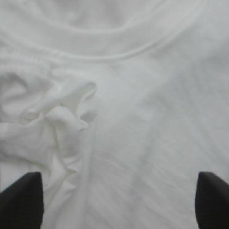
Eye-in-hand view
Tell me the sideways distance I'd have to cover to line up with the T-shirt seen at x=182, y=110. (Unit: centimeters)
right: 5.1
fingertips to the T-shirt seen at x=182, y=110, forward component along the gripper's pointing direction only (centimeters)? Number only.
10.8
